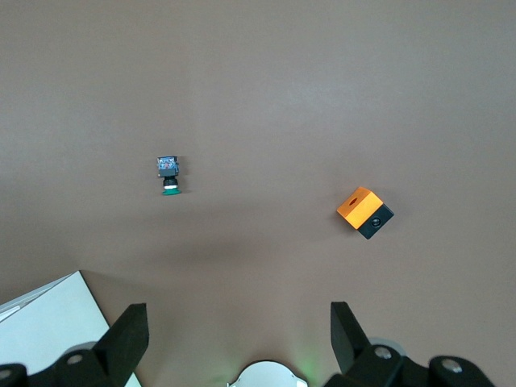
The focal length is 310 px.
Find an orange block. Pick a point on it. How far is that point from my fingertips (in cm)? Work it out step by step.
Where the fingertips would meet: pixel (239, 308), depth ≈ 16.4 cm
Orange block: pixel (363, 203), depth ≈ 59.0 cm
Ahead = object depth - fingertip depth = 59.0 - 16.4 = 42.6 cm
Right of the fingertips ≈ 20.6 cm
Down from the fingertips ≈ -4.3 cm
Total distance = √(ahead² + right² + down²) = √(42.6² + 20.6² + (-4.3)²) = 47.5 cm
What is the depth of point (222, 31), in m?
0.612
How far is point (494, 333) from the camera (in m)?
0.707
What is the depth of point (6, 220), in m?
0.682
